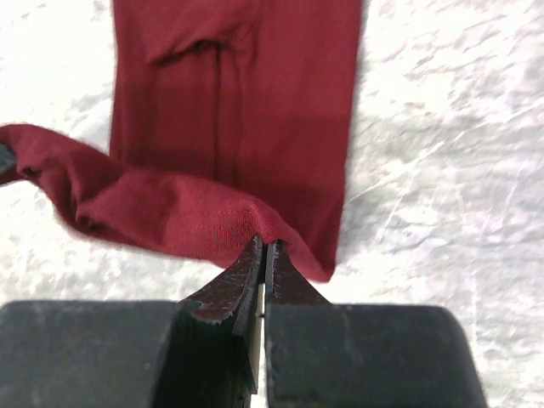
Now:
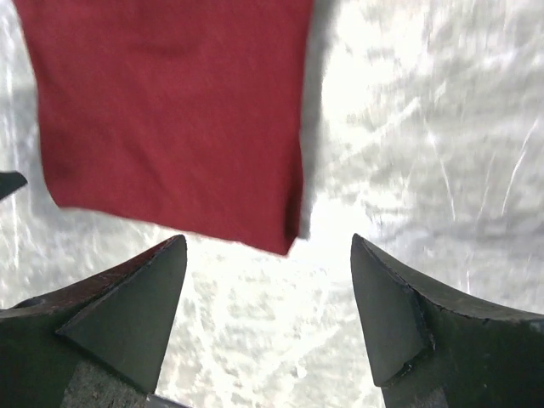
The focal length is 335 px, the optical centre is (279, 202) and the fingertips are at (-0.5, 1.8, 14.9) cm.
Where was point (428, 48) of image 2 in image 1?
[452, 105]
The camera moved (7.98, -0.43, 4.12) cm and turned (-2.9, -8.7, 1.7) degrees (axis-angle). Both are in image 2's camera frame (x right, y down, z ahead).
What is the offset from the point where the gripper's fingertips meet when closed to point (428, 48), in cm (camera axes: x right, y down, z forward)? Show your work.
Same point in image 1: (452, 105)
Lens distortion: small
With the camera's turn undone = (452, 105) rotated by (2.9, 8.7, -1.7) degrees = (523, 69)
Shift in x = 523 - 428 = 95 px
Pixels from centre = 523 - 279 = 244 px
Depth = (focal length * move right - pixels from centre * move ahead) / shift = (335 * 7.98 - 244 * 4.12) / 95 = (2673.3 - 1005.28) / 95 = 1668.02 / 95 = 17.6 cm
Right of the camera ~ 7.9 cm
Down from the camera ~ -8.2 cm
From the fingertips = (right, down, depth) - fingertips = (7.9, -8.2, 17.6) - (-0.5, 1.8, 14.9) = (8.4, -10.0, 2.7) cm
Between the fingers? no
